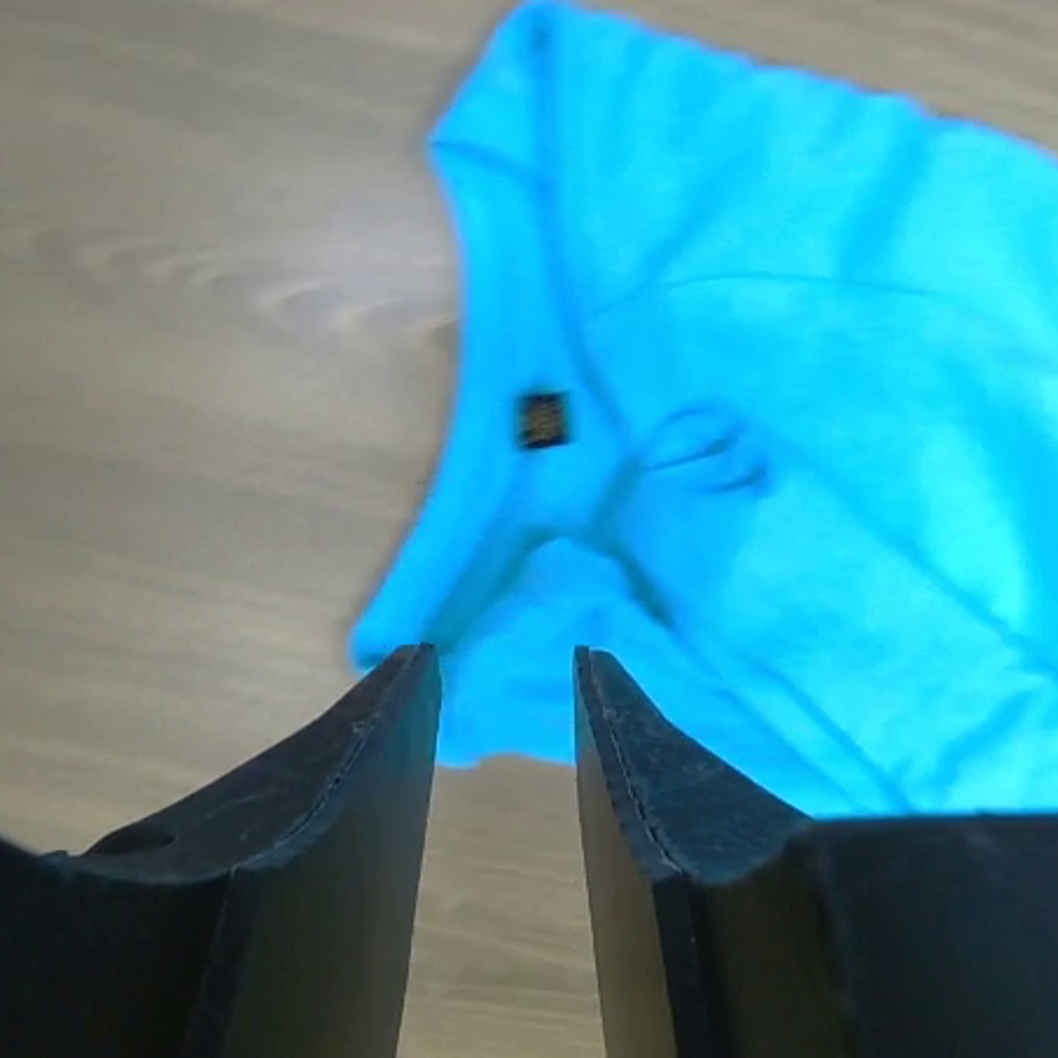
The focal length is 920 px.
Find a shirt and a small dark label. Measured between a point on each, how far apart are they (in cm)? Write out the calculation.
Shirt: at (834, 458), depth: about 28.4 cm
Small dark label: at (538, 419), depth: about 27.8 cm
Gap in the image plane: about 9.3 cm
Depth gap = 28.4 - 27.8 = 0.6 cm
Total distance = sqrt(gap in the image plane^2 + depth gap^2) = sqrt(9.3^2 + 0.6^2) = 9.3 cm
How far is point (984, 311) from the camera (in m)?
0.272
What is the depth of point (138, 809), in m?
0.305
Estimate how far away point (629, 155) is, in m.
0.259
